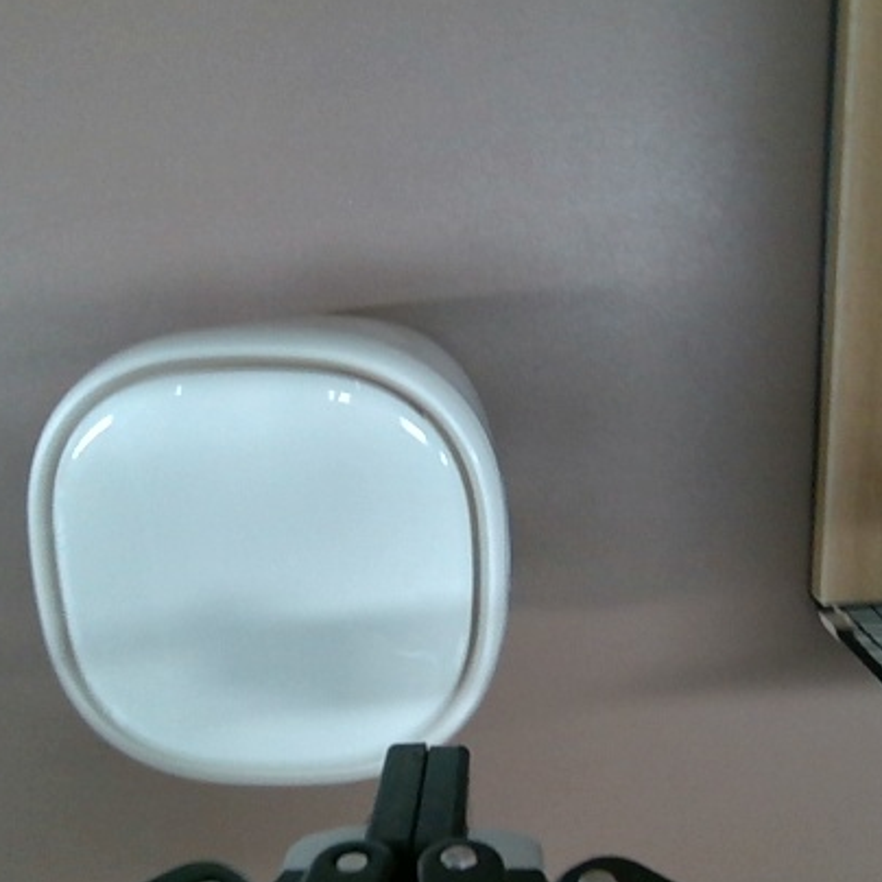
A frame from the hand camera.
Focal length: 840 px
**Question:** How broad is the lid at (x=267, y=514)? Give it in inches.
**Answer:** 5.1 inches.

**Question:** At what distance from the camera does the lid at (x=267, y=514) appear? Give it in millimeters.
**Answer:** 228 millimeters.

